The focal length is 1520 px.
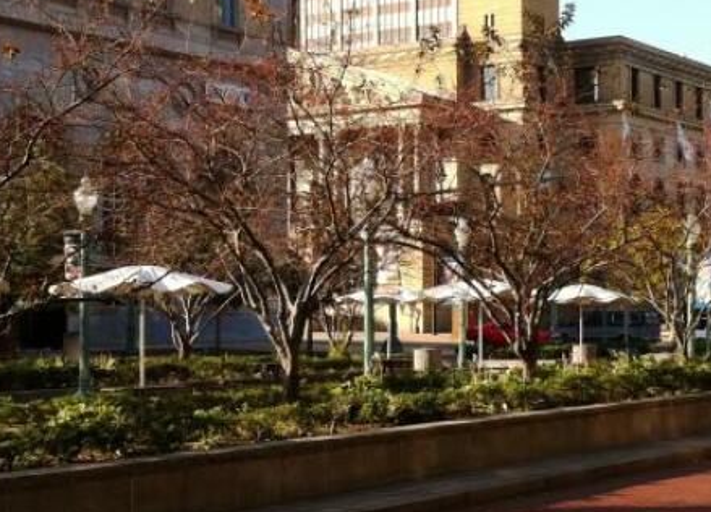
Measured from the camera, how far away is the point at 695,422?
2350 centimetres

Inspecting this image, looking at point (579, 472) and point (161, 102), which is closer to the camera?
point (579, 472)

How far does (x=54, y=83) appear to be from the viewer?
2083 centimetres

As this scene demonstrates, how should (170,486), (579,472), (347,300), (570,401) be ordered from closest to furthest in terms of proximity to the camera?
(170,486) < (579,472) < (570,401) < (347,300)

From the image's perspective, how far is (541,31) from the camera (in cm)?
3164

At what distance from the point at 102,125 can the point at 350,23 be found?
4195 mm

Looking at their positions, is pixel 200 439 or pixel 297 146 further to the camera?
pixel 297 146

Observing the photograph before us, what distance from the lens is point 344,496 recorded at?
1589 cm

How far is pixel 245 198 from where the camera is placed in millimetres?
22672

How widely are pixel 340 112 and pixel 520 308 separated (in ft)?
14.4

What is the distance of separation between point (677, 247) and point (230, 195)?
17003 millimetres

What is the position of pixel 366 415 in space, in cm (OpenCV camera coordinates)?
(14, 186, 1795)

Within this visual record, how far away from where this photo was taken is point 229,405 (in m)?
19.1

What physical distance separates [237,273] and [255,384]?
2259 mm

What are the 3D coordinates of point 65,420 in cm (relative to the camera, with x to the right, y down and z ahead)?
(-272, 154, 1478)

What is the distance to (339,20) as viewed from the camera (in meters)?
26.7

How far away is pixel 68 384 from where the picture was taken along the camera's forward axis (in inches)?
1184

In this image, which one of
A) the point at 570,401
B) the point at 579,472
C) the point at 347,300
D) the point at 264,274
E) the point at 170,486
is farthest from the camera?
the point at 347,300

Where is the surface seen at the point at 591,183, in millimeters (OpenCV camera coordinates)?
(5080, -1543, 32422)

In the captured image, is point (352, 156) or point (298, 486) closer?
point (298, 486)

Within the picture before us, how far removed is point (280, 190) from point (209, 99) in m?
4.75

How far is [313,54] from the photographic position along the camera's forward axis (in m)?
23.6

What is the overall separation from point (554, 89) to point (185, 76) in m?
11.7
